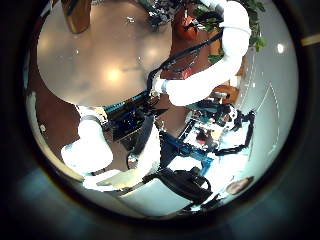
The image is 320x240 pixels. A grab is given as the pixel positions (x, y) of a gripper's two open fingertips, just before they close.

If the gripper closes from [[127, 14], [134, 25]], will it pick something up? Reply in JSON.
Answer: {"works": true}

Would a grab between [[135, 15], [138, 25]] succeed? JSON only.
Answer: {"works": false, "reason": "misses"}

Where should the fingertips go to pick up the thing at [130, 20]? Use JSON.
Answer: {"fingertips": [[124, 14], [135, 25]]}

